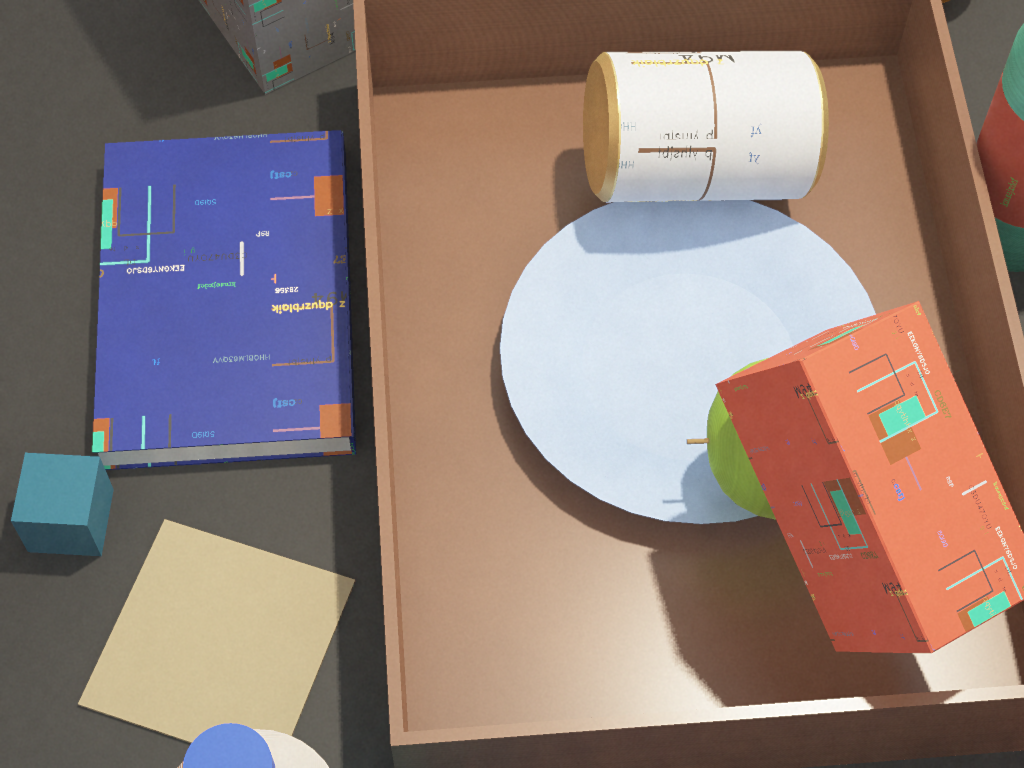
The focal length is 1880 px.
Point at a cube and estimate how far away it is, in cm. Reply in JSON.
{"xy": [62, 504], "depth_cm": 86.6}
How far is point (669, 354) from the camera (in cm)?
93.8
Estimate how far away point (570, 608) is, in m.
0.88
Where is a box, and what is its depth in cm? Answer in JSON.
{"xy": [880, 484], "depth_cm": 74.1}
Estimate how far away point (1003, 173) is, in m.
0.91
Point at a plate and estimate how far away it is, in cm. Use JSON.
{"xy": [660, 339], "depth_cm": 94.2}
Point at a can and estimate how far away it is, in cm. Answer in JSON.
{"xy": [704, 126], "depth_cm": 90.7}
